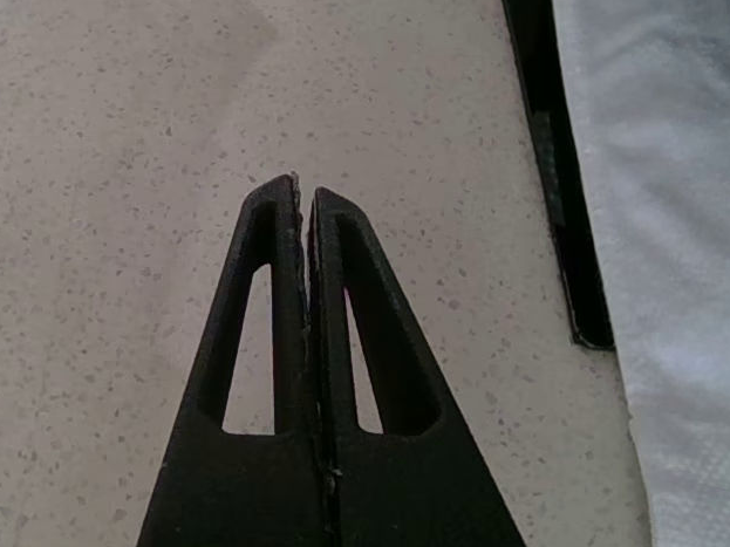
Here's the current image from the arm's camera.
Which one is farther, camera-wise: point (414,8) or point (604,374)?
That would be point (414,8).

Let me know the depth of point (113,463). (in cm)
The depth is 28.9 centimeters.

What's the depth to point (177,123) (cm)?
Its depth is about 37.6 centimeters.

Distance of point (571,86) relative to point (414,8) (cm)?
Close to 9.5 centimeters.

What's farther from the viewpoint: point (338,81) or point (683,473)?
It would be point (338,81).

